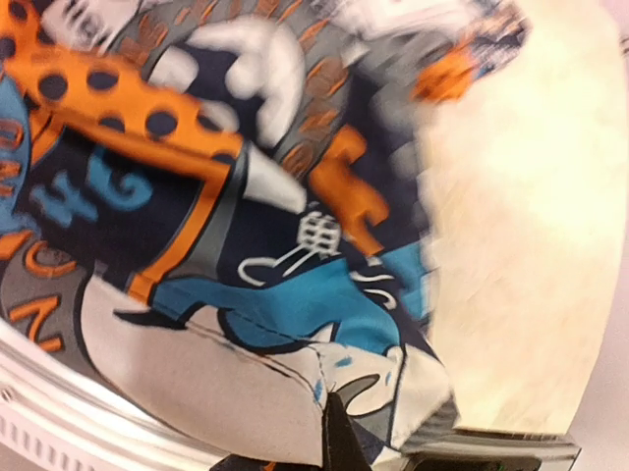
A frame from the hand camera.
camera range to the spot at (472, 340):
23.6 centimetres
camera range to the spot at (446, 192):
23.2 centimetres
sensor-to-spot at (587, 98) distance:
30.0 centimetres
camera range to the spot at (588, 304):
28.4 centimetres
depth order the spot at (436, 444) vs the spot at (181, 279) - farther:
The spot at (436, 444)
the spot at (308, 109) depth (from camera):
19.7 centimetres
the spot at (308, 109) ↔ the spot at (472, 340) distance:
20.9 centimetres
